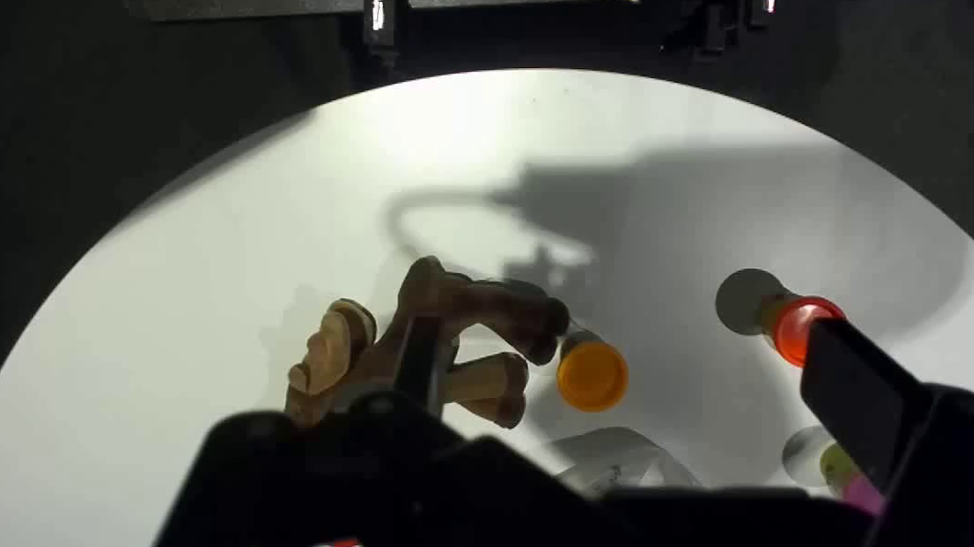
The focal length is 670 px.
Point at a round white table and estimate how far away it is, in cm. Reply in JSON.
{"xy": [211, 261], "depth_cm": 52.1}
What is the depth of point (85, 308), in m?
0.529
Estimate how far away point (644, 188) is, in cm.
50.8
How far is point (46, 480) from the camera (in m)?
0.557
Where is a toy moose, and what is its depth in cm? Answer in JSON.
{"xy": [450, 301], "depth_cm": 47.4}
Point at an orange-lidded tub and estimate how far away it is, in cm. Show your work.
Pixel: (593, 377)
Edges: (560, 355), (622, 396)
Span in the image = sqrt((622 - 560)**2 + (396 - 355)**2) = 74 px
Physical span ~ 5.3 cm
Distance from the camera = focal length * physical span / span in the image = 670 * 5.3 / 74 = 48.0 cm
